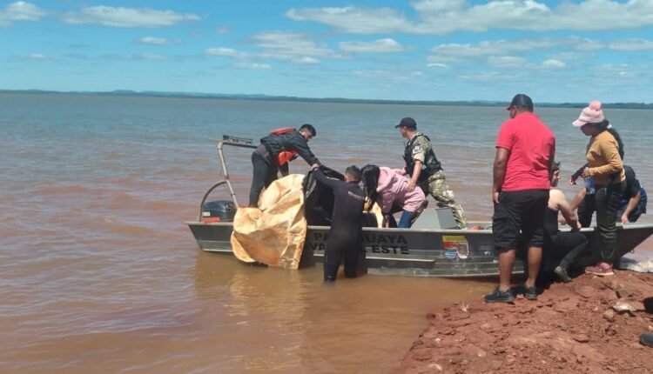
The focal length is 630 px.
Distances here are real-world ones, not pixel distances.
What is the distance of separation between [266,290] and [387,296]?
4.32 feet

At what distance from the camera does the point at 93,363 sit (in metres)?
4.89

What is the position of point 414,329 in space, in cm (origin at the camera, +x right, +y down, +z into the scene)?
(77, 125, 550)

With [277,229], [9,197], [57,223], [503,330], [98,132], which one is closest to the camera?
[503,330]

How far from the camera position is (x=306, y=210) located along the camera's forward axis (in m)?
7.21

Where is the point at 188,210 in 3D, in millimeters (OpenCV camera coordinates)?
(-2571, 446, 11648)

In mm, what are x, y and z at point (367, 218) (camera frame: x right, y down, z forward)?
(475, 365, 7184)

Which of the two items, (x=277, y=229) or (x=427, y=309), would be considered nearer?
(x=427, y=309)

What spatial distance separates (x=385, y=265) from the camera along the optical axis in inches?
275

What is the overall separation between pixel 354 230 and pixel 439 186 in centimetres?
117

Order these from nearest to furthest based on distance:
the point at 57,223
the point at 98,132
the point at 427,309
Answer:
the point at 427,309 → the point at 57,223 → the point at 98,132

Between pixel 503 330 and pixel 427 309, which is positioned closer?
pixel 503 330

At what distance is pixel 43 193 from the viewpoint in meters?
12.9

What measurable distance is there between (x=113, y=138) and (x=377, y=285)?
82.0 feet

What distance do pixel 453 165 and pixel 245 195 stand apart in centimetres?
784

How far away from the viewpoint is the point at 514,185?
5281 millimetres

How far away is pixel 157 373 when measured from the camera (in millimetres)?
4672

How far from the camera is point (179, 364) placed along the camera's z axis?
483 centimetres

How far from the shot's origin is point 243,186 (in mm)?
14797

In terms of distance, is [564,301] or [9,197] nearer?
[564,301]

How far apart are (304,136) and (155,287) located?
2.43 metres

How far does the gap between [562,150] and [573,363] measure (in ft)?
73.0

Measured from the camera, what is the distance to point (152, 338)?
17.5 feet
